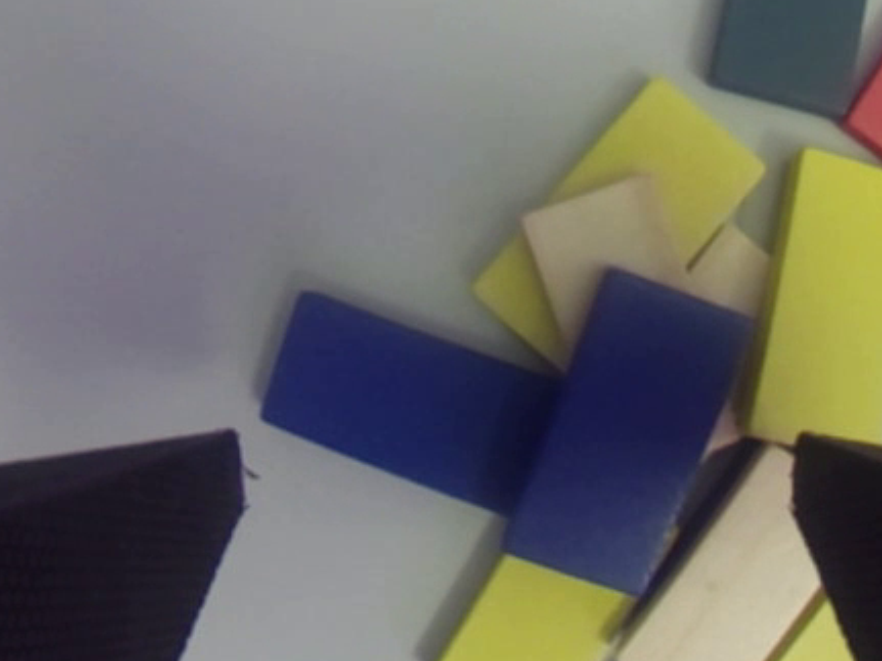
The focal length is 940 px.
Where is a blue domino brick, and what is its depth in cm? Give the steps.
Location: (377, 391)
Edges: (383, 469), (431, 336)
Apparent size = sqrt((431 - 383)^2 + (469 - 336)^2) = 141 px
Actual size: about 2.1 cm
Depth = focal length * actual size / apparent size = 940 * 2.1 / 141 = 14.0 cm
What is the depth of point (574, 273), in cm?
12.9
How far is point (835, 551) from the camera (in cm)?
9.7
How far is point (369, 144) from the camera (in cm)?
14.2
